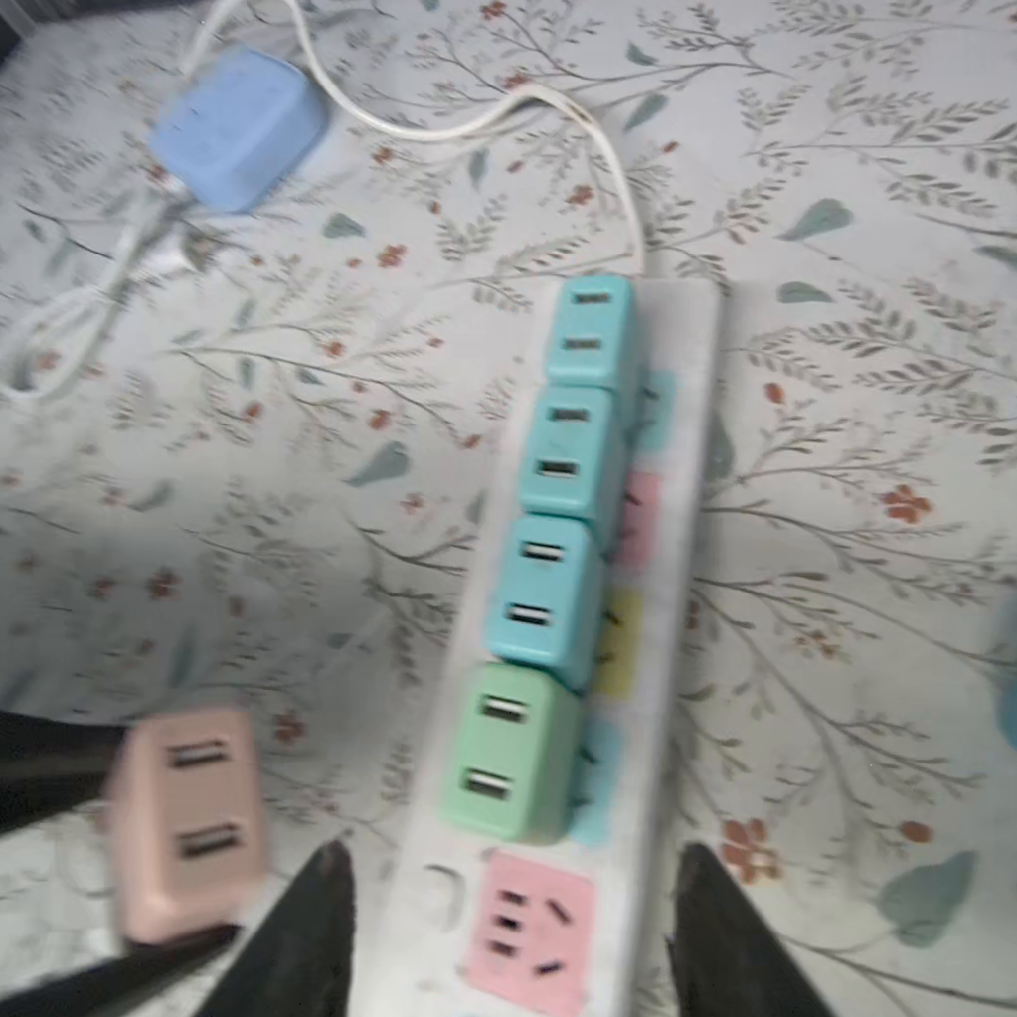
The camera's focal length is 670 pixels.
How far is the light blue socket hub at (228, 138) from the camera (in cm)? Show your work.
Real span ≈ 9.7 cm
Edge pixels: (184, 183), (297, 70)
Span in the image = √((297 − 184)² + (183 − 70)²) = 160 px
Depth = focal length × real span / span in the image = 670 × 9.7 / 160 = 40.6 cm
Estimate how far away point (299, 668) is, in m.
0.286
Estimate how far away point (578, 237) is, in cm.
34.1
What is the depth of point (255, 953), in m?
0.074
